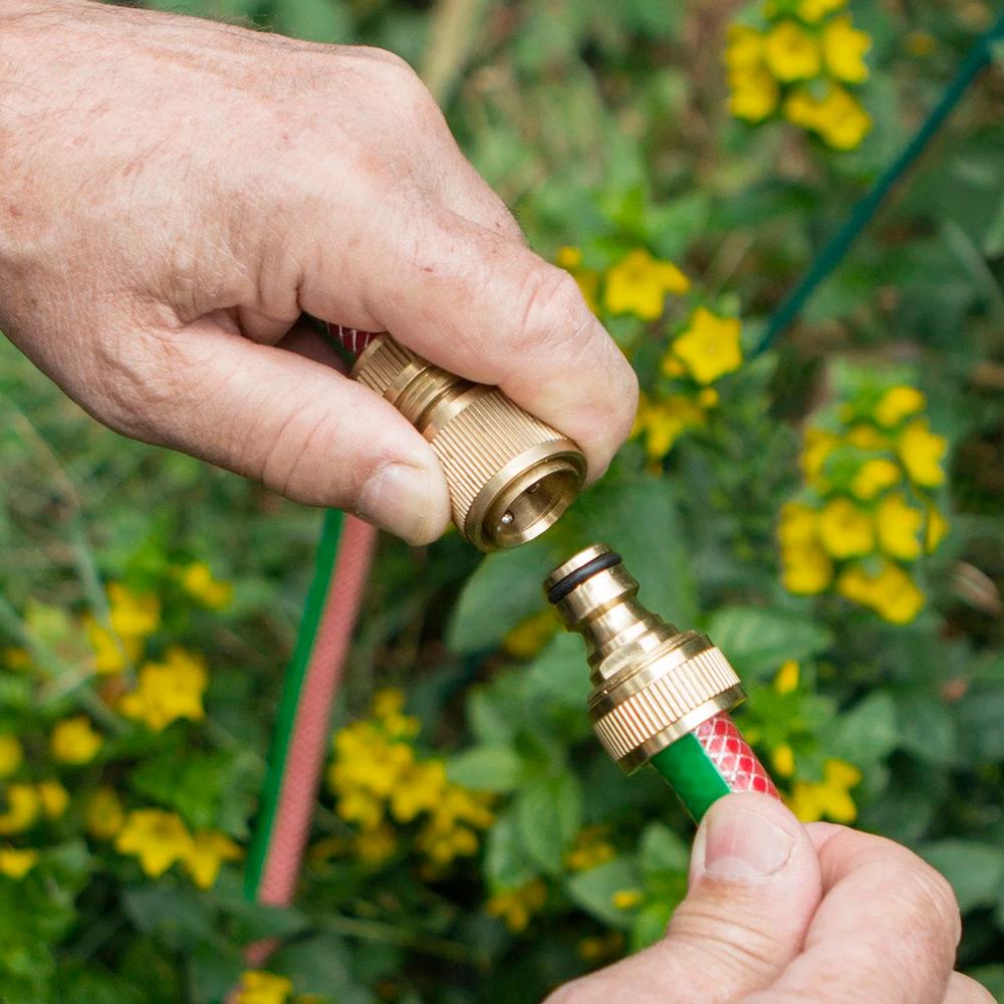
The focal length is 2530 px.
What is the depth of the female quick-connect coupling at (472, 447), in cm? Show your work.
Endpoints: (353, 366), (558, 520)
True size: about 4.9 cm
Size in pixels = sqrt((558 - 353)^2 + (520 - 366)^2) = 256 px
Depth = focal length * true size / size in pixels = 2530 * 4.9 / 256 = 48.4 cm
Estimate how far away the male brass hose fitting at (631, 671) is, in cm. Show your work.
Endpoints: (574, 555), (686, 735)
True size: about 4.0 cm
Size in pixels = sqrt((686 - 574)^2 + (735 - 555)^2) = 212 px
Depth = focal length * true size / size in pixels = 2530 * 4.0 / 212 = 47.7 cm
